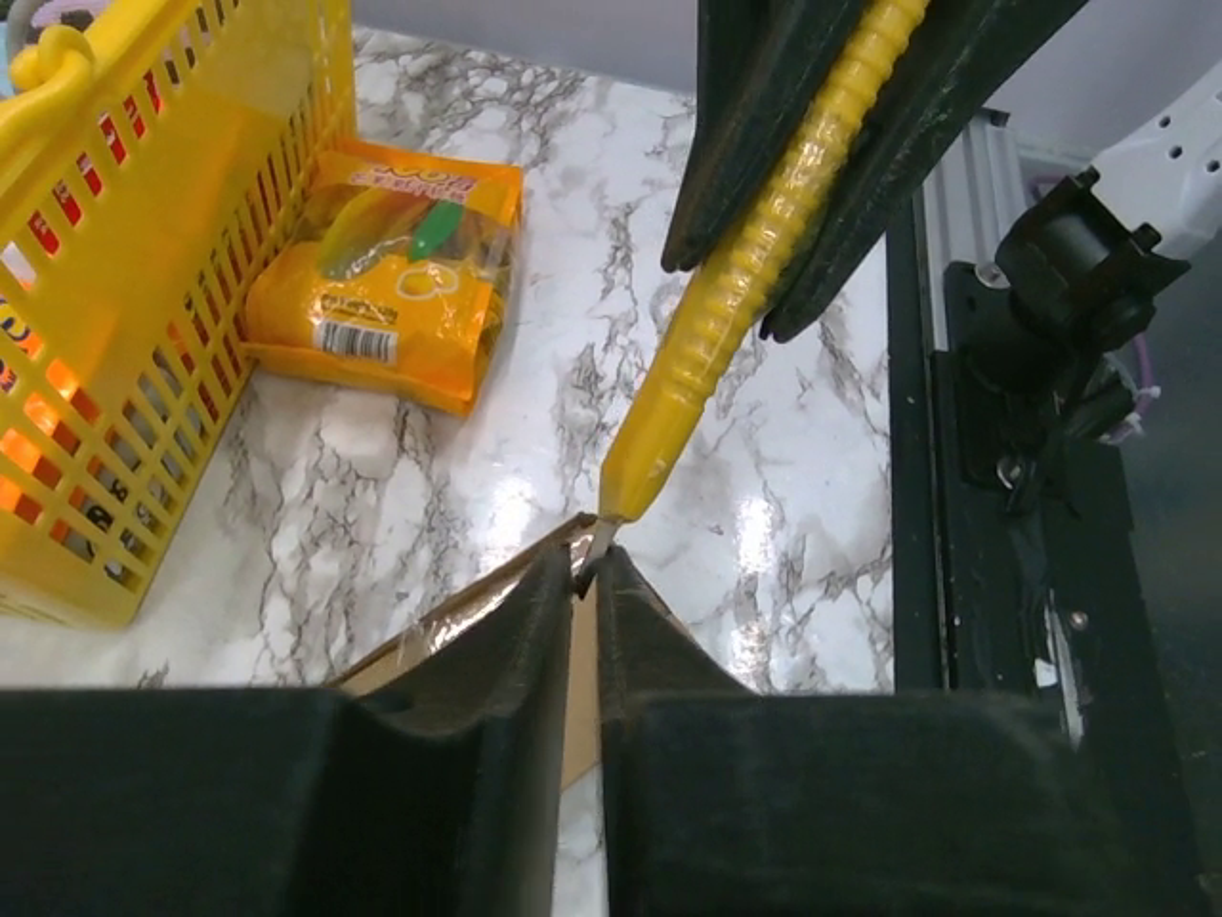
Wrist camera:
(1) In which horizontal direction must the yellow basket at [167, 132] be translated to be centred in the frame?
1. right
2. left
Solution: 1.
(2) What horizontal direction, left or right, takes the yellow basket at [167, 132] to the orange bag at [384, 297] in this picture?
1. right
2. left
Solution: 1.
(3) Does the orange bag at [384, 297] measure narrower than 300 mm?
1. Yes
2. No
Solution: 1.
